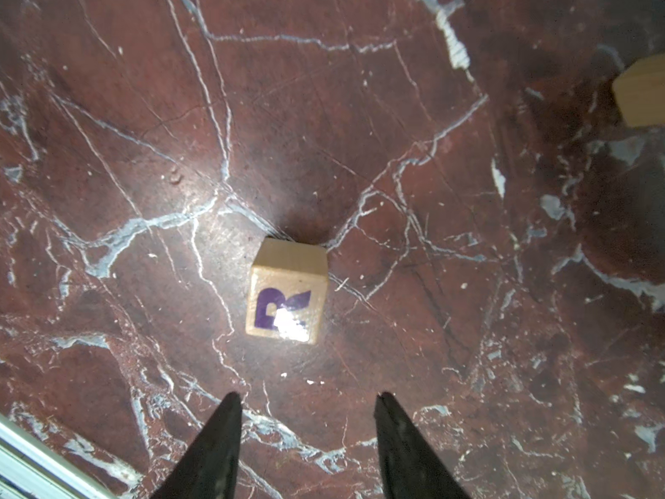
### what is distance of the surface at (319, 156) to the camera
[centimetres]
Maybe 11.8cm.

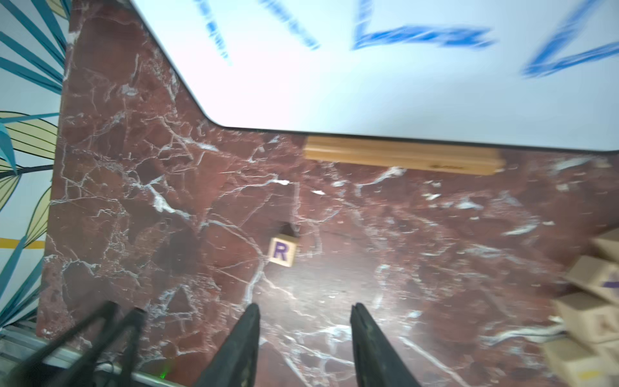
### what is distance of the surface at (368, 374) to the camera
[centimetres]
Maybe 7.4cm.

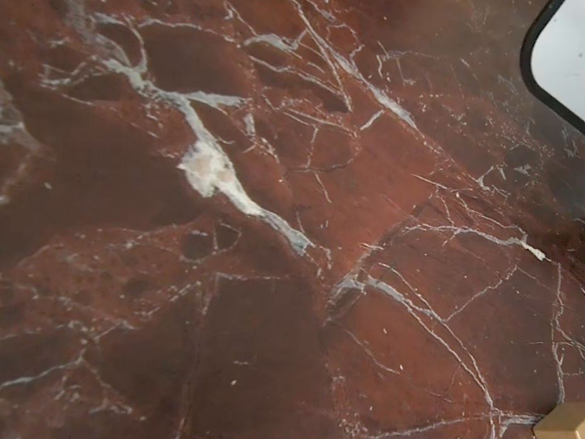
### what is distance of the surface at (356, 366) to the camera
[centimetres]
Maybe 19.0cm.

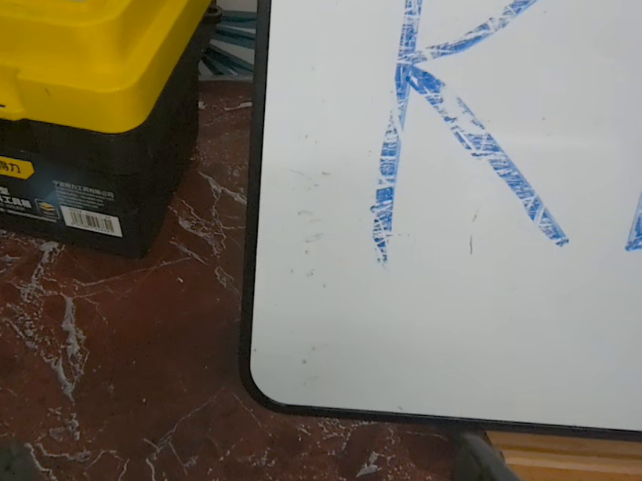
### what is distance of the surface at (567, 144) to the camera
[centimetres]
Maybe 23.7cm.

